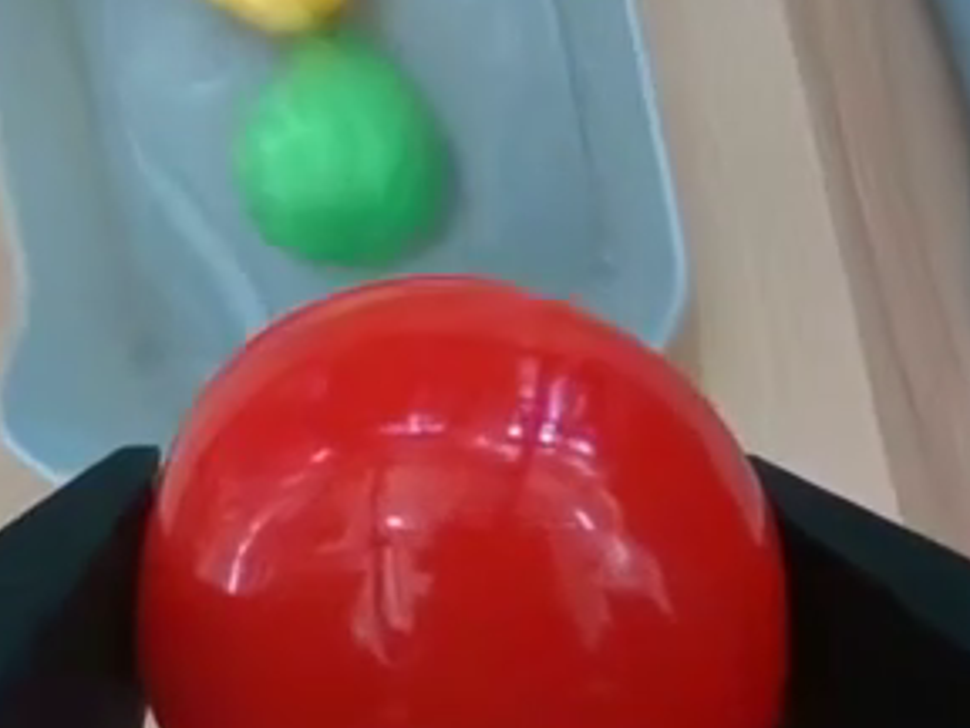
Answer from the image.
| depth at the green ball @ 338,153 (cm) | 23.7 |
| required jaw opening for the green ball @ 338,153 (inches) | 1.9 |
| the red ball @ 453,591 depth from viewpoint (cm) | 7.3 |
